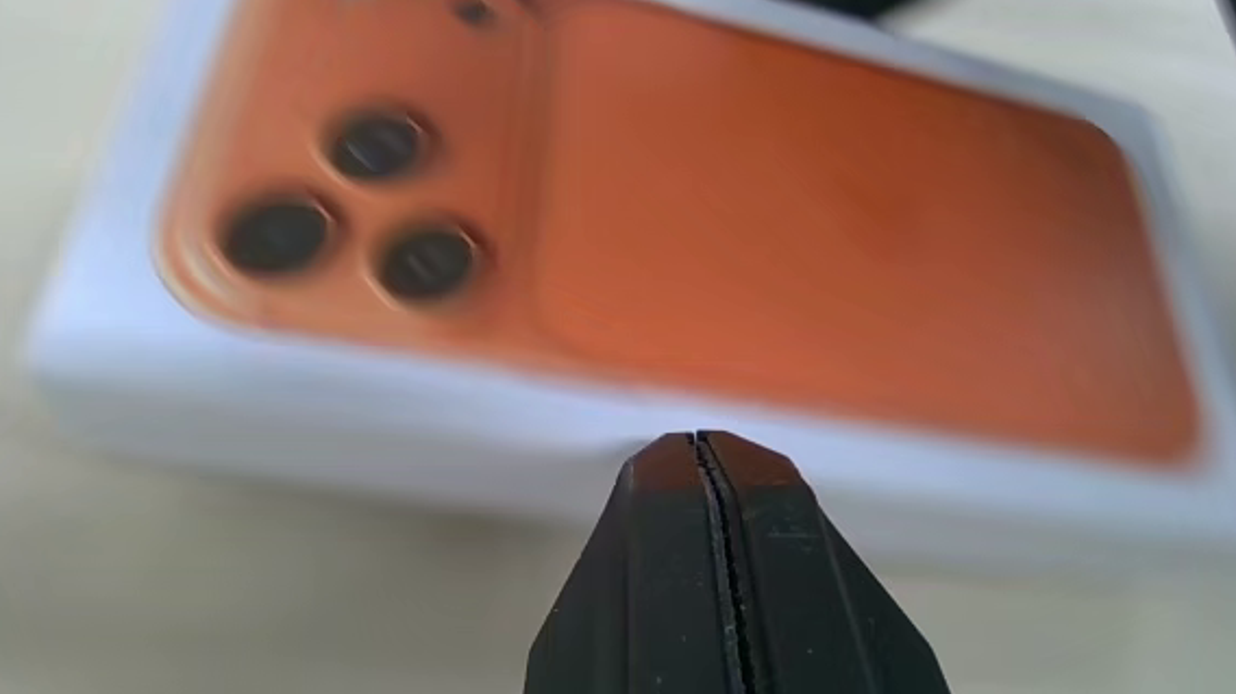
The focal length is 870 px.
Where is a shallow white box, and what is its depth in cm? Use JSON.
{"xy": [995, 490], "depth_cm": 10.4}
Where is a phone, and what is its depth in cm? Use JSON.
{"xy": [458, 157], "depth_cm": 11.1}
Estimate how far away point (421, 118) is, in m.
0.112
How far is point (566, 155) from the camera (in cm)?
11.5
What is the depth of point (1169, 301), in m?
0.132
